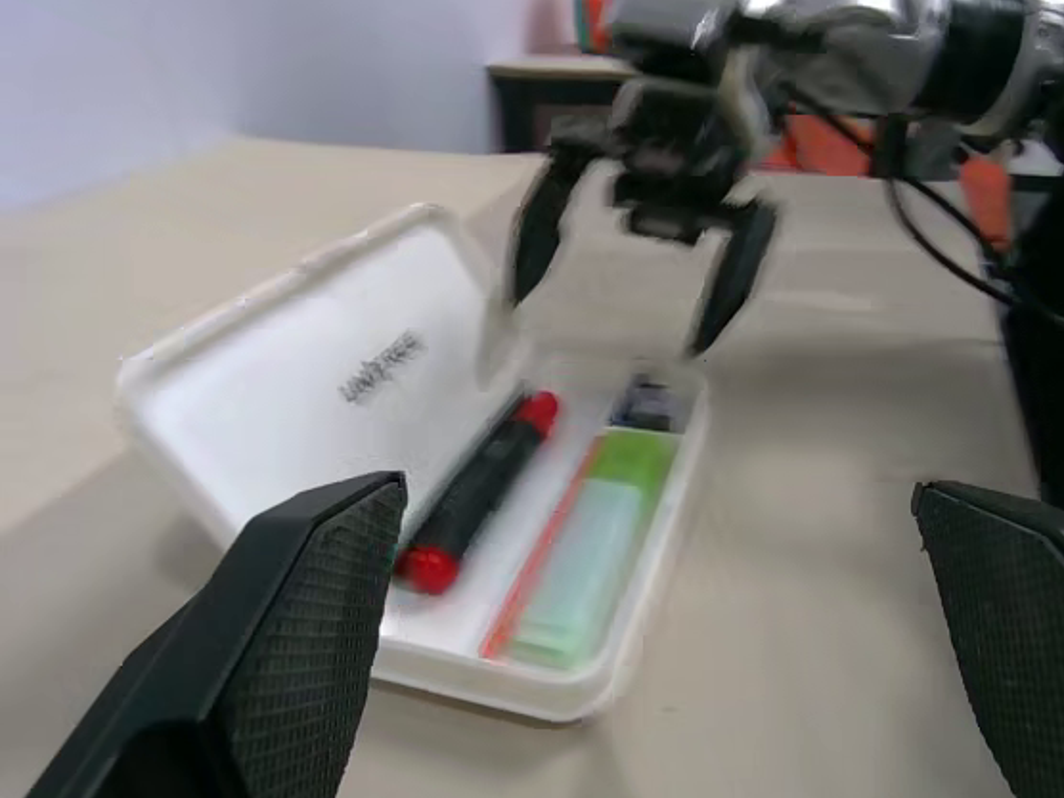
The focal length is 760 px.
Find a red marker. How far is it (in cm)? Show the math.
Position in the image: (473, 494)
Opposite edges: (457, 473), (502, 503)
Apparent size = sqrt((502 - 457)^2 + (503 - 473)^2) = 54 px
Physical size ≈ 2.0 cm
Depth = focal length * physical size / apparent size = 760 * 2.0 / 54 = 28.1 cm
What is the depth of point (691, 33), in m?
0.237
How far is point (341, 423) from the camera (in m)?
0.254
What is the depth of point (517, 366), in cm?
33.6
